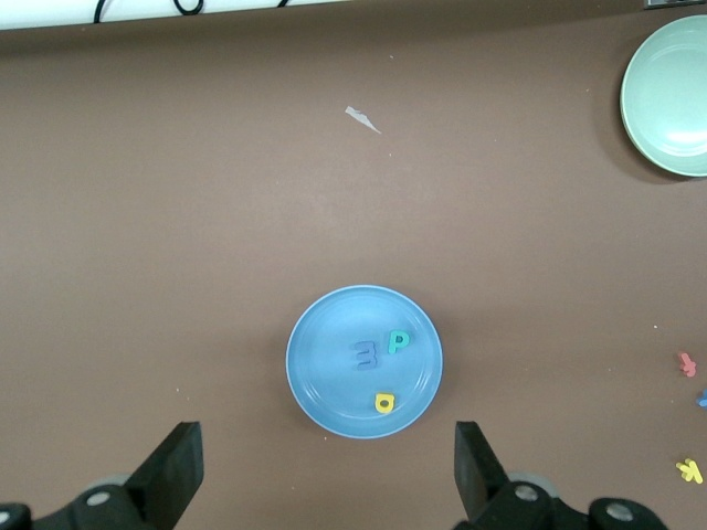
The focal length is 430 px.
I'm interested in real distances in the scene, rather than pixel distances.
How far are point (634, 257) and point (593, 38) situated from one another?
29.1 cm

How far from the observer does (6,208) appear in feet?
1.799

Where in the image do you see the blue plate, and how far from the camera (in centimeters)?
(320,381), 55.6 centimeters

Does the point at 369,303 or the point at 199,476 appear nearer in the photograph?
the point at 199,476

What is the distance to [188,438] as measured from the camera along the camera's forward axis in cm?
13.7

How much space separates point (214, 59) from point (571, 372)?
62.1cm

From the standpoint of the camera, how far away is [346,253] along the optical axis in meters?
0.557

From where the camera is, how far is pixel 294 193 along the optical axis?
0.552 meters

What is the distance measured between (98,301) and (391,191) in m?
0.407

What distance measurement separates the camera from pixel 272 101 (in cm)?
54.7

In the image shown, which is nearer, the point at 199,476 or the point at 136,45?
the point at 199,476

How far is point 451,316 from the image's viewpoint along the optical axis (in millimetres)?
562

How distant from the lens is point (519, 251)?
560mm

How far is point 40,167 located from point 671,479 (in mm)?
930

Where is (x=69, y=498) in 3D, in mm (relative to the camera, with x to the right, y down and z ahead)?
(-380, 302, 561)

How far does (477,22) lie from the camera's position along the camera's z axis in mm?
547

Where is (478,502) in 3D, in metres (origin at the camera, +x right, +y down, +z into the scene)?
(0.034, 0.066, 0.120)

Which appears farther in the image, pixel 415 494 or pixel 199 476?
pixel 415 494
